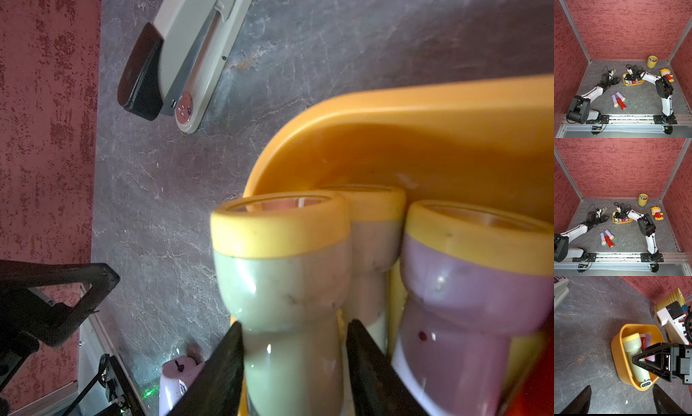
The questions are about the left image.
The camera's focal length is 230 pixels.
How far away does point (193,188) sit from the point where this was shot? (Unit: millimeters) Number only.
248
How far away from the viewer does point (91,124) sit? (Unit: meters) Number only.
0.483
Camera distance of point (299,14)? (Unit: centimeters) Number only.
15.3
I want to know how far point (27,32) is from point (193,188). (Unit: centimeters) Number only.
40.7
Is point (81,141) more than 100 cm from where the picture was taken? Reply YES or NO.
NO
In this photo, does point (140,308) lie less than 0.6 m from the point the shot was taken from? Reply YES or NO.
YES
